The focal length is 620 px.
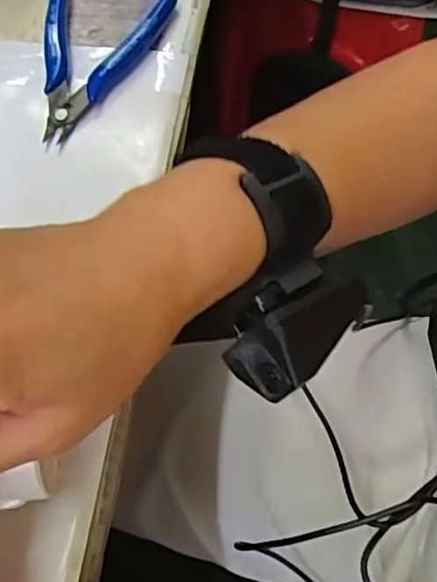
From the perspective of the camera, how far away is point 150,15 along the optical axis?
35.0 centimetres

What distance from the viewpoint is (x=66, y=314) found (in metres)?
0.176

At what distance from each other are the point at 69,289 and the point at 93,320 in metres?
0.012

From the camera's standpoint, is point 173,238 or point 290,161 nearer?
point 173,238

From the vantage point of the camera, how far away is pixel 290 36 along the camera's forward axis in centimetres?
81.8

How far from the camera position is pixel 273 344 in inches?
9.00

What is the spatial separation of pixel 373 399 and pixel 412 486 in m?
0.055

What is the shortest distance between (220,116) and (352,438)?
1.988 feet

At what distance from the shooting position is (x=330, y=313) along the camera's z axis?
252 mm

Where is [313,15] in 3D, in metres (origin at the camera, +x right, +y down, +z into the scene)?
(0.124, -0.361, 0.788)

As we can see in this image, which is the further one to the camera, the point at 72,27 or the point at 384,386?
the point at 384,386

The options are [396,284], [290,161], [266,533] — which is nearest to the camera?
[290,161]

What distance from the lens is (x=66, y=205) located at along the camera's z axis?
33.5 cm

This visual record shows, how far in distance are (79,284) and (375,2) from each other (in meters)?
0.693

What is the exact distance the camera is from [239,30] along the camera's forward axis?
31.90 inches

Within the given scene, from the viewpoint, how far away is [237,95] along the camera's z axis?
0.873 meters

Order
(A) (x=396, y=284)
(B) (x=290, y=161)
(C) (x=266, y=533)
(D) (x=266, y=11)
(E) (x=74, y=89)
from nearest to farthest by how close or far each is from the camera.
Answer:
(B) (x=290, y=161)
(E) (x=74, y=89)
(C) (x=266, y=533)
(A) (x=396, y=284)
(D) (x=266, y=11)

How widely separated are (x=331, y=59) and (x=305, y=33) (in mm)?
56

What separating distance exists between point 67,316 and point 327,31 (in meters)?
0.743

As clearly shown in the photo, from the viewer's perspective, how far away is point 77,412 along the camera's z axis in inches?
7.40

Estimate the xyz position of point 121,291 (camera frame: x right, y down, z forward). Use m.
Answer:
(-0.030, 0.000, 0.188)

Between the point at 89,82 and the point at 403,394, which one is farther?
the point at 403,394

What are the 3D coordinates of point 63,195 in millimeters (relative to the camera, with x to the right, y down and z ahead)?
(-85, -53, 332)
